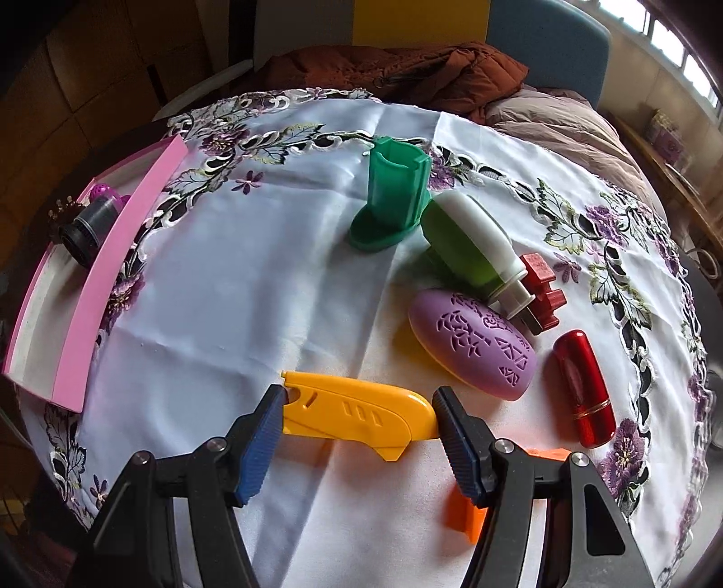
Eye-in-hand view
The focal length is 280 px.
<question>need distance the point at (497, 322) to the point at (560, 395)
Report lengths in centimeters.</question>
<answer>7 cm</answer>
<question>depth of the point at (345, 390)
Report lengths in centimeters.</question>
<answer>11 cm</answer>
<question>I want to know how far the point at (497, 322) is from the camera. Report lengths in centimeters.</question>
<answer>13 cm</answer>
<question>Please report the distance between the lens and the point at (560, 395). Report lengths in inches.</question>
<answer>5 in</answer>
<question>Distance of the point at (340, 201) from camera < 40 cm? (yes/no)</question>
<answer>yes</answer>
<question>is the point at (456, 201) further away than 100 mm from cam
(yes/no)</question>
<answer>yes</answer>
